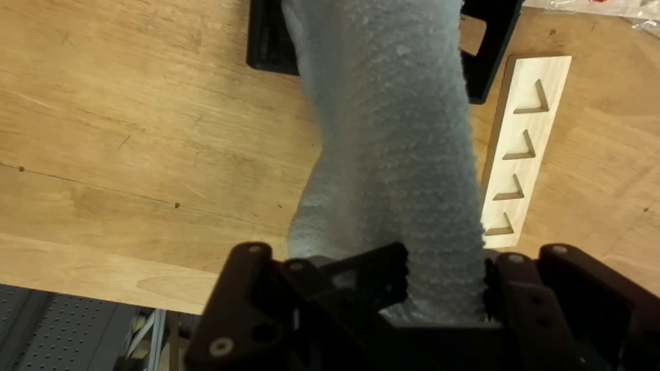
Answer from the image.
Q: How far does point (468, 229) lie from the point of view of this shot? Answer in inches. Just the number.
A: 5.0
Q: Tell me how far it is between the towel at pixel (392, 129) and point (107, 263). Answer in inches. Just the number.
A: 15.4
Q: How far back from the lens is the towel at pixel (392, 129)? Answer in inches. Just the number.
A: 5.2
Q: Find the depth of point (317, 139). Answer in inches. Just the number.
A: 14.2
Q: Which is nearer to the camera, would you say: point (632, 121) or point (250, 268)?
A: point (250, 268)
